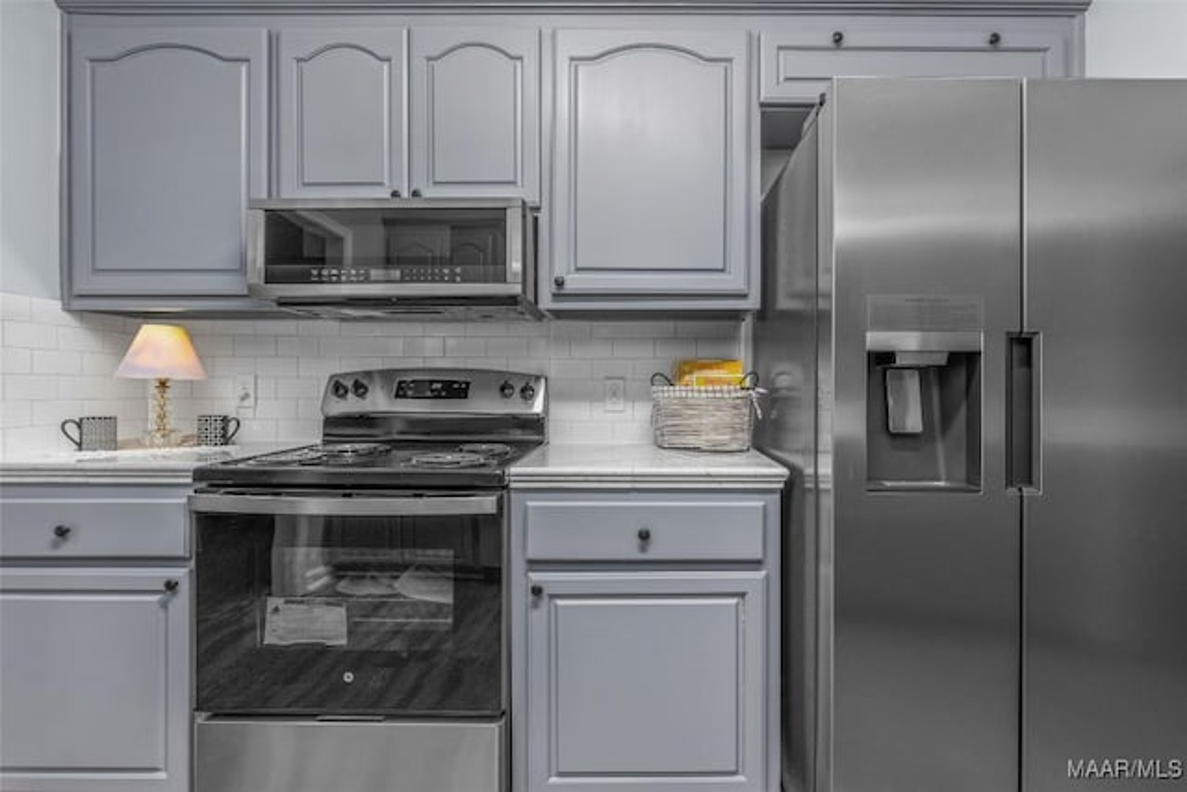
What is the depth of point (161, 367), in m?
2.104
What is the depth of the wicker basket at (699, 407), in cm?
200.8
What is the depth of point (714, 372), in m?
2.207
